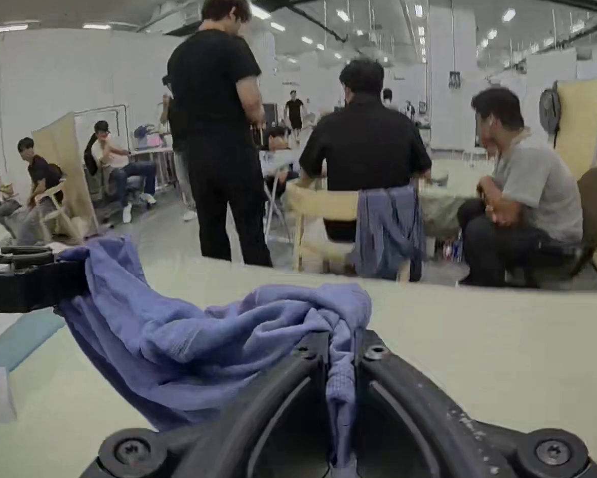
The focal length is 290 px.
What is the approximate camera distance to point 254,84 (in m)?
1.075

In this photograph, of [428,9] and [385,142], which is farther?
[428,9]

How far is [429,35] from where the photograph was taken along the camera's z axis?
4.436m

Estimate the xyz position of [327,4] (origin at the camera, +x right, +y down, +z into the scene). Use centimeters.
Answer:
(46.9, -578.0, 554.7)

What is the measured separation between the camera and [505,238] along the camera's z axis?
0.894 metres

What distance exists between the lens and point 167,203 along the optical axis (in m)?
3.746

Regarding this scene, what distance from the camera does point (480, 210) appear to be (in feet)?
3.526

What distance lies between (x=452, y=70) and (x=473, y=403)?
242.68 inches

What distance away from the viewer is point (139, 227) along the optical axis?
9.956 feet

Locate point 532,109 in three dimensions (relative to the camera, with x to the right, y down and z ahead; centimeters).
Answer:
(257.8, -142.6, 223.8)

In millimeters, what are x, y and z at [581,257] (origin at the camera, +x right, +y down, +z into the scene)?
(1173, 117, 806)

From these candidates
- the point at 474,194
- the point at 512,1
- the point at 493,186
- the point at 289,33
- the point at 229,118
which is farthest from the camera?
the point at 289,33

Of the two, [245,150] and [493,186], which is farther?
[245,150]

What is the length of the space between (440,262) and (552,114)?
1.846 metres

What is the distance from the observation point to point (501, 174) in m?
0.949

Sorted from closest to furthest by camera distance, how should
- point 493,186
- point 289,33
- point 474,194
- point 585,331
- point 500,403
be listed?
point 500,403
point 585,331
point 493,186
point 474,194
point 289,33

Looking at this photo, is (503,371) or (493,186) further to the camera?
(493,186)

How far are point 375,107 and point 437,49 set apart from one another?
5.343 m

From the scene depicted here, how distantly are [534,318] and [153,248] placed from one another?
2.764m

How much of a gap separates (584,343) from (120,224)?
157.37 inches

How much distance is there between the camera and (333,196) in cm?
99.8

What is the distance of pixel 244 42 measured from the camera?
1.030 meters

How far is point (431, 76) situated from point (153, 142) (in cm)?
526.1
